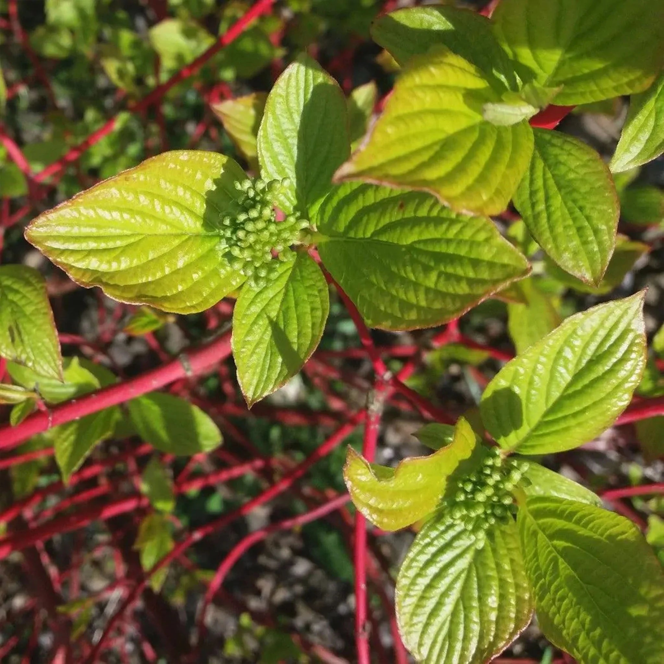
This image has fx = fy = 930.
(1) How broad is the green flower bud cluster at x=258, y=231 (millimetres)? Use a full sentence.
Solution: A gripper closing on the green flower bud cluster at x=258, y=231 needs an opening of about 27 mm.
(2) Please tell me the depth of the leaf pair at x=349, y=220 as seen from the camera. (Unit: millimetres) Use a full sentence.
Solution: The leaf pair at x=349, y=220 lies at roughly 242 mm from the camera.
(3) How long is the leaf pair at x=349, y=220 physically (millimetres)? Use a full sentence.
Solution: The estimated length of the leaf pair at x=349, y=220 is 128 mm.
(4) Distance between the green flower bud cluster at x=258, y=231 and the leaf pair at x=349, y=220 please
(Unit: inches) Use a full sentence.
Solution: The distance from the green flower bud cluster at x=258, y=231 to the leaf pair at x=349, y=220 is 1 in.
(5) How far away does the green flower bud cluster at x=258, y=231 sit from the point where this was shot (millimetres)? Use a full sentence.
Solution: The green flower bud cluster at x=258, y=231 lies at roughly 242 mm from the camera.
